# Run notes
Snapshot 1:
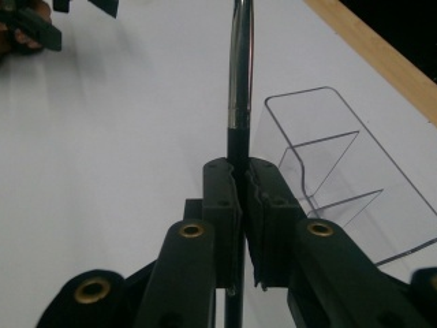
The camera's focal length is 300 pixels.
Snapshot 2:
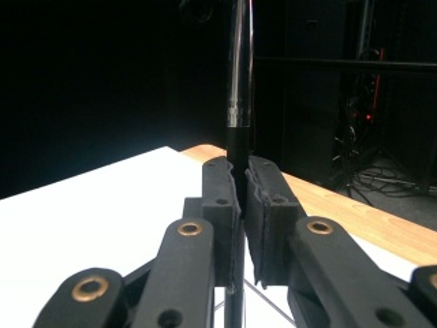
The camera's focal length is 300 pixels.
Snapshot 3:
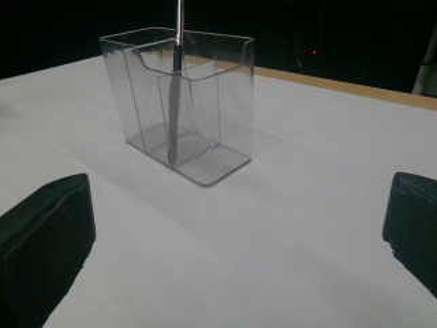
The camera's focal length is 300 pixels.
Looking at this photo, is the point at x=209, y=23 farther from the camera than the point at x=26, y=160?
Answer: Yes.
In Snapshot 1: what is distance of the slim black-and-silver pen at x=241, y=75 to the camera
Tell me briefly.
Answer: Roughly 3.2 inches.
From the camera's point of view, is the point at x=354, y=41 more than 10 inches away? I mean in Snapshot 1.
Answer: Yes.
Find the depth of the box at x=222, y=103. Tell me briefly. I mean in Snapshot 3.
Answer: Maybe 8.2 inches.
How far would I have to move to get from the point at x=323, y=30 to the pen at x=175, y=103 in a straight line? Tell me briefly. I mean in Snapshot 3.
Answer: That's roughly 82.3 inches.
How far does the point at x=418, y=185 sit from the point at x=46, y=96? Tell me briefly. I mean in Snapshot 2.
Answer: About 66.4 inches, straight-line.
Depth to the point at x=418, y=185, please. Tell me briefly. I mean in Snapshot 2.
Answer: 60.3 inches from the camera.
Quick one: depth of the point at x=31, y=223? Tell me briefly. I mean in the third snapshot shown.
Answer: Somewhere near 2.4 inches.
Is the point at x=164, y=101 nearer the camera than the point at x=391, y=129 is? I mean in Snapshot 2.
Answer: Yes.
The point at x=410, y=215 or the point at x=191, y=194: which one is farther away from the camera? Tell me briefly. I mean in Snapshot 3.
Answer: I think the point at x=191, y=194.
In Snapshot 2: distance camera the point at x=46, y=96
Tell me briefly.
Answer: Roughly 30.8 inches.
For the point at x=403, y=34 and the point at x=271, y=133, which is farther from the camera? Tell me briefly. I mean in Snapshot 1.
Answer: Looks like the point at x=403, y=34.
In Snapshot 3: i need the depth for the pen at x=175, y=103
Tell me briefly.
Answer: Estimated at 8.2 inches.
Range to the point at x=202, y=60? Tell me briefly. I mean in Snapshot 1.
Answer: Looks like 15.9 inches.
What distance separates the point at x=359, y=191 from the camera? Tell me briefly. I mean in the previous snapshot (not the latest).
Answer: About 65.1 inches.
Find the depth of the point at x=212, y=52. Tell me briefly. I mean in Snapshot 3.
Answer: 9.6 inches or so.
